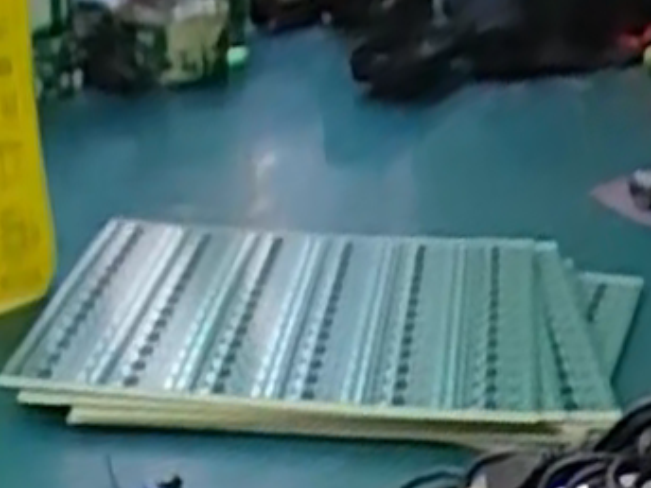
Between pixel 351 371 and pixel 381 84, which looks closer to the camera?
pixel 351 371

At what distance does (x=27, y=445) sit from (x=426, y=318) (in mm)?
166

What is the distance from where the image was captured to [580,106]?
0.95m

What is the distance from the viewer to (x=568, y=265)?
2.071 feet

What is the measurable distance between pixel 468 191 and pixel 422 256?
37.5 centimetres

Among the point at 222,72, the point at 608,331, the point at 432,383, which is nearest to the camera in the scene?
the point at 432,383

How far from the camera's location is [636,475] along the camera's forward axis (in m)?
0.36

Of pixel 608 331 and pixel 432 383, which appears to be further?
pixel 608 331

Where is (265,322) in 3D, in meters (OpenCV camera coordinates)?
(-0.024, 0.031, 0.563)

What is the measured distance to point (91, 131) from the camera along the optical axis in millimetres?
833

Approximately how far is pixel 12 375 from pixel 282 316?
0.360ft

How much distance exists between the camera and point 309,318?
0.56 metres

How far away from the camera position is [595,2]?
3.390 feet

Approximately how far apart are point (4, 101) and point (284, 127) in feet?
1.22

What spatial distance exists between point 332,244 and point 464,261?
0.06 metres

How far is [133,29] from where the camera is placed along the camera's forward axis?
941 mm

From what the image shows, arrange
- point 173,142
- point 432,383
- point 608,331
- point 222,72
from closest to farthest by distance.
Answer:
point 432,383 < point 608,331 < point 173,142 < point 222,72

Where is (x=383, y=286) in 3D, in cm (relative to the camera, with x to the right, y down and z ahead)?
(2.4, 1.8, 59.2)

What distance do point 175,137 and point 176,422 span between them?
0.39 m

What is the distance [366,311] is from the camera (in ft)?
1.87

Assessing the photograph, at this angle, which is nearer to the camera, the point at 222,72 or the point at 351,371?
the point at 351,371

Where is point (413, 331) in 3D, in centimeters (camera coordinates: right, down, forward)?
(3.4, 3.4, 55.6)

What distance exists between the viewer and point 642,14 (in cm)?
104.3
